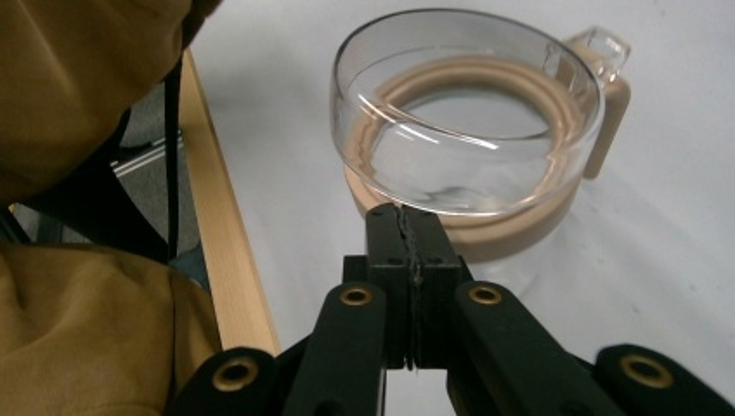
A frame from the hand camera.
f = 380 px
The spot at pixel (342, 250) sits 0.22 metres from the camera.
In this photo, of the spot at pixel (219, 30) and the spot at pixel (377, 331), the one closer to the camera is the spot at pixel (377, 331).
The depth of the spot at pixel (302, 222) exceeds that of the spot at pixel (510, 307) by 0.17 metres.
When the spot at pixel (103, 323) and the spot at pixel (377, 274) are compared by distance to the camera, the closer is the spot at pixel (377, 274).
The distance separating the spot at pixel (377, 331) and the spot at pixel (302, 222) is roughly 0.18 metres.
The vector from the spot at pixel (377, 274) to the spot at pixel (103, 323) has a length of 0.20 metres.
